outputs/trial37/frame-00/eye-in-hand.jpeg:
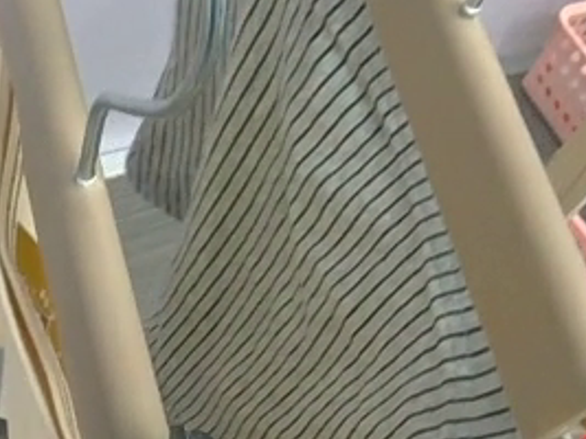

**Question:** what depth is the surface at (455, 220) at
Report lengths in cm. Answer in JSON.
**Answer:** {"result_cm": 22.9}

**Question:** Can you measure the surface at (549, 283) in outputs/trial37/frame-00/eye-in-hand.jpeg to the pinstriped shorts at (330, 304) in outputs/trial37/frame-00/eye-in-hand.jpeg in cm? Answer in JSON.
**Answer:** {"result_cm": 6.3}

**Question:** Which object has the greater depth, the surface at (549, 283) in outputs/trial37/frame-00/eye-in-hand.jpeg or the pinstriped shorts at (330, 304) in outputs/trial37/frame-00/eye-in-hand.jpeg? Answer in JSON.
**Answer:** {"result": "pinstriped shorts at (330, 304) in outputs/trial37/frame-00/eye-in-hand.jpeg"}

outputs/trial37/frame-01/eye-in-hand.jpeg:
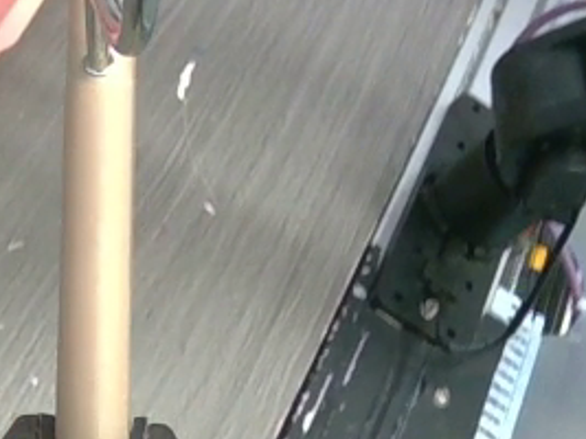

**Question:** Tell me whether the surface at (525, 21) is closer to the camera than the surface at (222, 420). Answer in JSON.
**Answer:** {"result": false}

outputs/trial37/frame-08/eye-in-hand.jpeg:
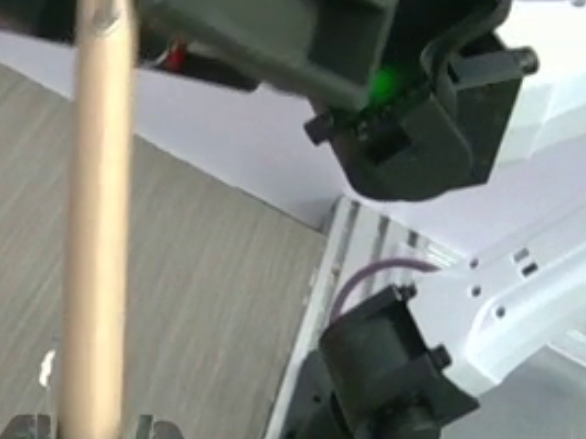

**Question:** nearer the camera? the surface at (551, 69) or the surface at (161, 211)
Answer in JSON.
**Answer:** {"result": "surface at (551, 69)"}

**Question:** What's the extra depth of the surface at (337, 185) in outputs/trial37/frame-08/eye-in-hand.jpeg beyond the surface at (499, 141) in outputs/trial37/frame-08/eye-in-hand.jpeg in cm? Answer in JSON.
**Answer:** {"result_cm": 50.4}

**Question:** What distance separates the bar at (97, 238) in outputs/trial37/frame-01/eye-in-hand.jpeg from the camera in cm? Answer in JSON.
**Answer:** {"result_cm": 12.7}

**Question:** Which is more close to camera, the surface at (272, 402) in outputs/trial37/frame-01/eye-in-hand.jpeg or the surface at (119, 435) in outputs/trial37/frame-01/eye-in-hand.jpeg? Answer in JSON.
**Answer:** {"result": "surface at (119, 435) in outputs/trial37/frame-01/eye-in-hand.jpeg"}

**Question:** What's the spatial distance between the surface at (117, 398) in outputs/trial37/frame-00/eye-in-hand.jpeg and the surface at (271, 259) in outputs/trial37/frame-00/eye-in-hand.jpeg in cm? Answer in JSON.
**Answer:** {"result_cm": 11.6}

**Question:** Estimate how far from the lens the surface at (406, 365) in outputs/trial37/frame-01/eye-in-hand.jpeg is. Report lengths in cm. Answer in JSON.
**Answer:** {"result_cm": 58.7}

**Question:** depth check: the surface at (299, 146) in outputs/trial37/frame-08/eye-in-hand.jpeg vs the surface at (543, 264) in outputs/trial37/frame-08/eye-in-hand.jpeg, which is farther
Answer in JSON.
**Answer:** {"result": "surface at (299, 146) in outputs/trial37/frame-08/eye-in-hand.jpeg"}

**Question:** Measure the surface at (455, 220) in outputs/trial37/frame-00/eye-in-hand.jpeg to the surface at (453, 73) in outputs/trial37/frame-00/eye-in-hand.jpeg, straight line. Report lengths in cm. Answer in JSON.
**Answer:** {"result_cm": 3.5}

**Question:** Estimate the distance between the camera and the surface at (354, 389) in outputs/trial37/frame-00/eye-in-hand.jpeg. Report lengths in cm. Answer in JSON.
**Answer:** {"result_cm": 25.0}

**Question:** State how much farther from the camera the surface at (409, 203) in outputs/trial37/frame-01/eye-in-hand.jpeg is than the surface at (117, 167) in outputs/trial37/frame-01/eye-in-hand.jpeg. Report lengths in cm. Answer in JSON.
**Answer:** {"result_cm": 52.1}

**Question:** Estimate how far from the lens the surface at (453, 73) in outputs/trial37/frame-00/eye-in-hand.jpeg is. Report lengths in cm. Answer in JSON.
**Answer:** {"result_cm": 23.7}

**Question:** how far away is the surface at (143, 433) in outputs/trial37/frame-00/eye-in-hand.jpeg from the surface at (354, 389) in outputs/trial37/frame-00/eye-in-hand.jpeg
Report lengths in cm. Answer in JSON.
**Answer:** {"result_cm": 10.2}

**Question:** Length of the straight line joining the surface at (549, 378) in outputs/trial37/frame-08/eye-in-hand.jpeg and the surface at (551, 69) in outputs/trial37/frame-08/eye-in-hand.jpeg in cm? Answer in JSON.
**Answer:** {"result_cm": 51.6}

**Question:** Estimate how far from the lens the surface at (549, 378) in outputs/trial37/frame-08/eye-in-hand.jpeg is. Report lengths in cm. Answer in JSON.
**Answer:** {"result_cm": 85.5}

